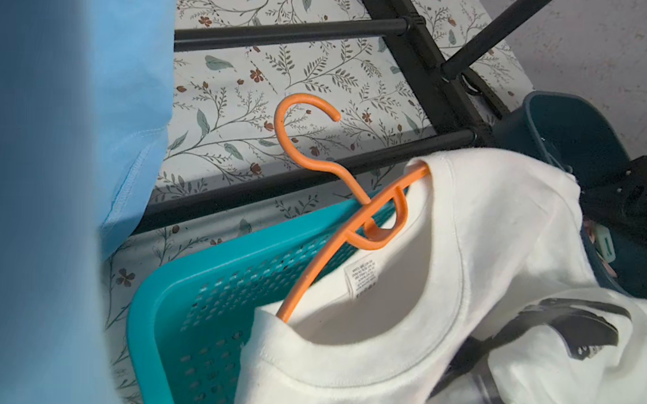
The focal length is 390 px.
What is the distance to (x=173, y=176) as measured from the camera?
314 mm

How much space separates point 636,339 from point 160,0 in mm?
350

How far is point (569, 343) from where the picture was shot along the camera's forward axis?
27.5cm

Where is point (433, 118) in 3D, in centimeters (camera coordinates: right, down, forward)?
(12.5, -9.6, 54.0)

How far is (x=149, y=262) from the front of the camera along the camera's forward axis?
0.278 metres

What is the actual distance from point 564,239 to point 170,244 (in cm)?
30.3

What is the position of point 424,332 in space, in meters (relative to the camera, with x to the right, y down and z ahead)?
(0.055, 0.073, 0.255)

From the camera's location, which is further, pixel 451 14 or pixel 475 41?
pixel 451 14

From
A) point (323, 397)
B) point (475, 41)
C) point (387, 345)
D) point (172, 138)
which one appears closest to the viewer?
point (323, 397)

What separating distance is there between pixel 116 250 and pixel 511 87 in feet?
2.019

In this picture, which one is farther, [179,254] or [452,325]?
[179,254]

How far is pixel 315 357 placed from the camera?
0.690 ft

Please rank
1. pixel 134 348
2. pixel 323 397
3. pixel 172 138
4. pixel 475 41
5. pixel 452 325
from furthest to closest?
pixel 475 41 → pixel 172 138 → pixel 452 325 → pixel 323 397 → pixel 134 348

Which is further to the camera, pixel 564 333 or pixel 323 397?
pixel 564 333

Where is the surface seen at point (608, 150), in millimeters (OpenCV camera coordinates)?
(348, -61, 629)

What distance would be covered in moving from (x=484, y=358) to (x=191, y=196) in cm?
21.9

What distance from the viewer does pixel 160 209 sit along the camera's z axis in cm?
28.0

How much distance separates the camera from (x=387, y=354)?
236 mm

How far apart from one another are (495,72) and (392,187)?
18.43 inches

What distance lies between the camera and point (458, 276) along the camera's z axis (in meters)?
0.291

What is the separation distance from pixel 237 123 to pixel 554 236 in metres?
0.268

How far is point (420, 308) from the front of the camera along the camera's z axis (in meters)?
0.265

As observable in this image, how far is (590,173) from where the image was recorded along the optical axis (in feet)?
2.117
